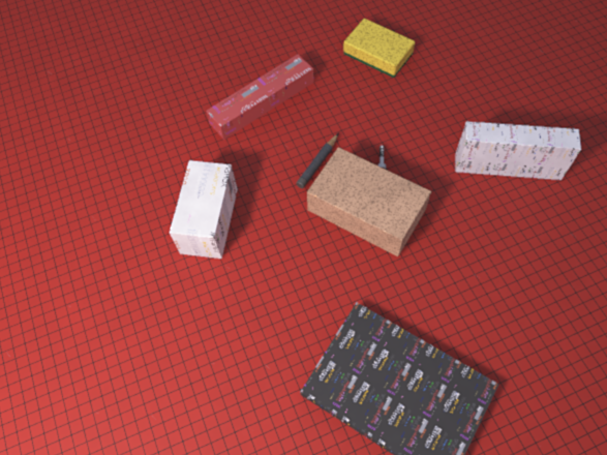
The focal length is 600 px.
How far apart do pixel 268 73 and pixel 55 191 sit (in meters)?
0.416

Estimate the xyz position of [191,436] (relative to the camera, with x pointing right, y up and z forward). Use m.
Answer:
(-0.152, -0.284, 0.814)

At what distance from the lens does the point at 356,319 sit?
33.96 inches

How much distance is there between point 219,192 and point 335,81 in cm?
34.1

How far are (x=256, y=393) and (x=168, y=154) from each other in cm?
44.0

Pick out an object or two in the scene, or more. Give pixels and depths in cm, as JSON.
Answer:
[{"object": "box", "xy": [204, 209], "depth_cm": 89.2}, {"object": "sponge", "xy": [378, 48], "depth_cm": 108.4}, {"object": "book", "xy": [400, 392], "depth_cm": 81.3}]

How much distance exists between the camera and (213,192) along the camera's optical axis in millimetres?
905

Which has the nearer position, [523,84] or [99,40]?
[523,84]

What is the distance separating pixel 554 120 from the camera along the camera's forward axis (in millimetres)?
1037

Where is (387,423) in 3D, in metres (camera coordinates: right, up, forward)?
(0.111, -0.259, 0.795)

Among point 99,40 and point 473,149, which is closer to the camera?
point 473,149

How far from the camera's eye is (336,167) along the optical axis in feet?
3.079

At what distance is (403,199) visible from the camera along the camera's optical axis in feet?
2.979

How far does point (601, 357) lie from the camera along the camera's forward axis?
2.778ft

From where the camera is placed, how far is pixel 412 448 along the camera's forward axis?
780 mm

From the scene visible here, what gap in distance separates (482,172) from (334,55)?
14.10 inches

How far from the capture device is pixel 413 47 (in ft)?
3.592

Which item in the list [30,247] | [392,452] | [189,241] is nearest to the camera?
[392,452]
